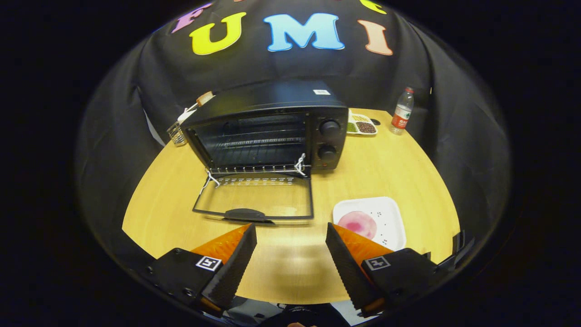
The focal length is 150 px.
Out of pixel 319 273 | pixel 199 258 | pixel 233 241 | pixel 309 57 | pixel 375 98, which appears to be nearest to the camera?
pixel 199 258

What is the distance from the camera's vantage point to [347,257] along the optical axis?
0.254 feet

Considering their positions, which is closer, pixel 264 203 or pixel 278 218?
pixel 278 218

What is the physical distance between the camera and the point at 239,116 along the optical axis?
22.8 cm

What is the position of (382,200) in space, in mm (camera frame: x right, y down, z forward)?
(202, 90, 282)

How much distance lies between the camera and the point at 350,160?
39.8 centimetres

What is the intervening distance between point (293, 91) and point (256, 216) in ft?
1.035

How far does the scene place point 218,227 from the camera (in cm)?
27.3

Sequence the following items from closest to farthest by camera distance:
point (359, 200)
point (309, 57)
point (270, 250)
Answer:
1. point (270, 250)
2. point (359, 200)
3. point (309, 57)

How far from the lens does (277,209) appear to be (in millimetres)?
304

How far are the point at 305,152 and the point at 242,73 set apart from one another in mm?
588

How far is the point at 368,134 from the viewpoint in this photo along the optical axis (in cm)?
47.0

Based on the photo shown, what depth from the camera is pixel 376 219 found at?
0.253m

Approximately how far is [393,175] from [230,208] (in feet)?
1.430

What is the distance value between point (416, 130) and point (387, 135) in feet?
1.440

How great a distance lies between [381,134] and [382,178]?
0.849ft

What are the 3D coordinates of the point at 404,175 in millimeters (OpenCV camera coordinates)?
(311, 30, 328)

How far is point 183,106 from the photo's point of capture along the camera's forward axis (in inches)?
23.39

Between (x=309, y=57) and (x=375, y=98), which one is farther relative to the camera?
(x=375, y=98)

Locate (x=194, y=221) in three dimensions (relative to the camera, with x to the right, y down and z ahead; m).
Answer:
(-0.260, 0.163, 0.283)

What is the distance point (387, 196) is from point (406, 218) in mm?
84

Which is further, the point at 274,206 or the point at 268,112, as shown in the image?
the point at 274,206

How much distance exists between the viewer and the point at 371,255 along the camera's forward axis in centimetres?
7.1
